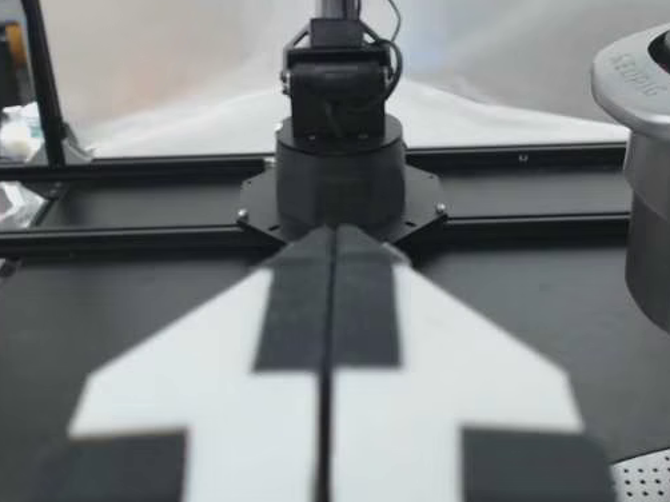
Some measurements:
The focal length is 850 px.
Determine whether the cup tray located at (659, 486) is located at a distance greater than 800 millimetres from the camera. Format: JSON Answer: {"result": false}
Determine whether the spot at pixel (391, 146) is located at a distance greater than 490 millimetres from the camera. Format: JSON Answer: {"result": true}
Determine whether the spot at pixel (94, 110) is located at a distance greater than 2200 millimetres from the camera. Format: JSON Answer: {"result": false}
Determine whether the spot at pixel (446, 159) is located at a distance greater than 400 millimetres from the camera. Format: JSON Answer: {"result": true}
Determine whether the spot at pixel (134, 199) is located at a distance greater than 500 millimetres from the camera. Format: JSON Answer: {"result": true}
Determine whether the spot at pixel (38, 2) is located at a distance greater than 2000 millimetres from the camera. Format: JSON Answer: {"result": false}
